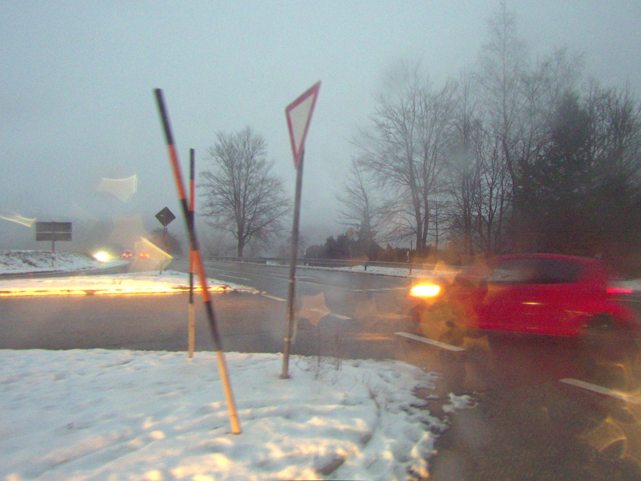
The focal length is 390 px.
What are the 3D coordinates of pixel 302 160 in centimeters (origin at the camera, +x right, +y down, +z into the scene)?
(-18, -77, 392)

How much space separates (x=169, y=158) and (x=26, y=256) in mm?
32522

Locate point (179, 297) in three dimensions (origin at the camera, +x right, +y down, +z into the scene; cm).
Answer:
(-363, 141, 1022)

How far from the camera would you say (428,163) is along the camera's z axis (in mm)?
31726

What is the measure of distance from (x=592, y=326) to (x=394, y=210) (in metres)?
26.3

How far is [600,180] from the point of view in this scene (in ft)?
78.0

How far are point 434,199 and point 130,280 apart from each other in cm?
2503

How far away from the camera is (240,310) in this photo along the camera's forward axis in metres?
8.72

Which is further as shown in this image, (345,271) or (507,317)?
(345,271)

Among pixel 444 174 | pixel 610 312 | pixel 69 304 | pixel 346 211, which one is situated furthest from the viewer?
pixel 346 211

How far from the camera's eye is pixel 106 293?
11.1m

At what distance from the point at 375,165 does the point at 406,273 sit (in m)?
10.6

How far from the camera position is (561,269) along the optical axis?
6304 millimetres

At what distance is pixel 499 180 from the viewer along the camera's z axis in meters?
21.7

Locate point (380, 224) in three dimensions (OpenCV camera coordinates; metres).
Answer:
(5.30, -1.37, 34.63)

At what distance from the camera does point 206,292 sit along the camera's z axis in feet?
41.5

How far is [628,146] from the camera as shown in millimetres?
23365

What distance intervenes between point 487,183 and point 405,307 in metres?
17.1

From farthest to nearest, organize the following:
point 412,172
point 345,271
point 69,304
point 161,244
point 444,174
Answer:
point 412,172, point 345,271, point 444,174, point 161,244, point 69,304

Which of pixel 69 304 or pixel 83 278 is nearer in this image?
pixel 69 304

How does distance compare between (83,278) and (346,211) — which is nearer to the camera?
(83,278)

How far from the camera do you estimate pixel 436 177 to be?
25.7 meters

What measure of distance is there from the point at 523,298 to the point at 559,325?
2.12ft
